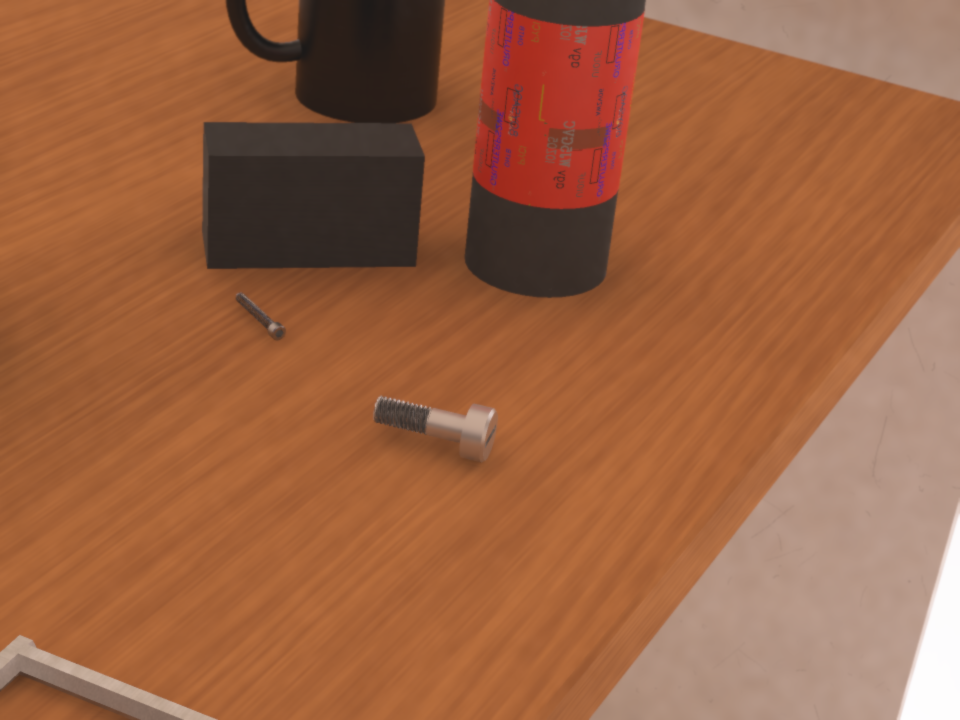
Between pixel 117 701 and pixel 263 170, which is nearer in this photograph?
pixel 117 701

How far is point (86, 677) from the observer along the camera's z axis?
1.534 ft

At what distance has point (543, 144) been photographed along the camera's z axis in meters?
0.663

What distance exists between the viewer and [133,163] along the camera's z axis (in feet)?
2.531

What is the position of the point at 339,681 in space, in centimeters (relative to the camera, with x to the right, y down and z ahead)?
(-4.0, 9.1, 48.7)

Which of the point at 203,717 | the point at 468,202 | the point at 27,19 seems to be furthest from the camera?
the point at 27,19

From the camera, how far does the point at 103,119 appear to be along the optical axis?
81.0 cm

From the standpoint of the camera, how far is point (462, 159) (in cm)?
80.9

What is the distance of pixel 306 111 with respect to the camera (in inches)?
33.11

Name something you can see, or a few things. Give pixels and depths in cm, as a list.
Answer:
- block (311, 195): 68.4 cm

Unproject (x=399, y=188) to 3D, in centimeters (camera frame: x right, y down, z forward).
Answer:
(-3.2, -6.9, 69.0)

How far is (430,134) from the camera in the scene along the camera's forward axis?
0.831 m

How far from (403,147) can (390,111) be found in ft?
0.486

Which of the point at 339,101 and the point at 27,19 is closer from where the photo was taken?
the point at 339,101

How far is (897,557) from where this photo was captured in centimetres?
113.0

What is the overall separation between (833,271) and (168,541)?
33.8cm

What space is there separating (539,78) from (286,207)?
0.115m

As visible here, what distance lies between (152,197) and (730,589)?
60.9 centimetres
